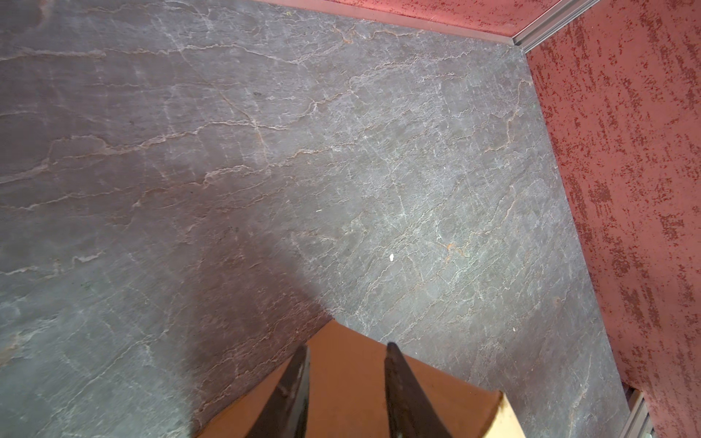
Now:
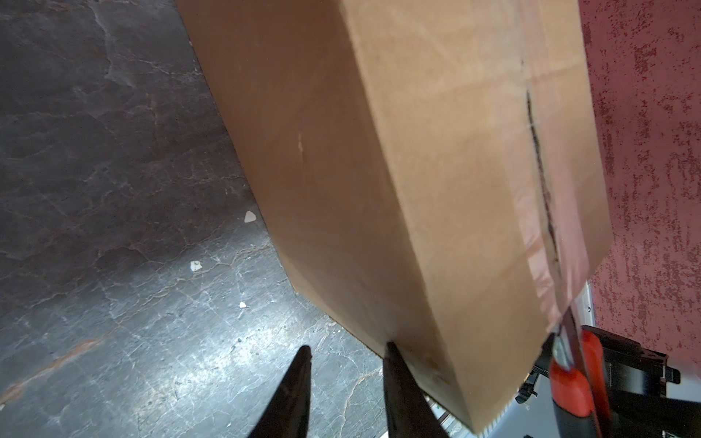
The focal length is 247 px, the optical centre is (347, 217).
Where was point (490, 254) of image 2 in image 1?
out of view
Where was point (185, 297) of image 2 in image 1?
out of view
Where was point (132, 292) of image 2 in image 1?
out of view
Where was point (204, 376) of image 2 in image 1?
out of view
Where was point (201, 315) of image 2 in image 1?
out of view
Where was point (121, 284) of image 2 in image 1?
out of view
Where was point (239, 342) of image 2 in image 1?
out of view
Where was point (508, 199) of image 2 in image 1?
out of view
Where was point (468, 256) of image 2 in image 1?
out of view
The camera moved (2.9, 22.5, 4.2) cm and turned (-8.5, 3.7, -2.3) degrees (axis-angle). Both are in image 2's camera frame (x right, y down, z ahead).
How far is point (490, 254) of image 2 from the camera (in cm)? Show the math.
Match in image 1: out of view, so can't triangulate
Estimated depth: about 6.9 cm
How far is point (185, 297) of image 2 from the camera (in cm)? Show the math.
Match in image 1: out of view, so can't triangulate
Estimated depth: about 17.2 cm
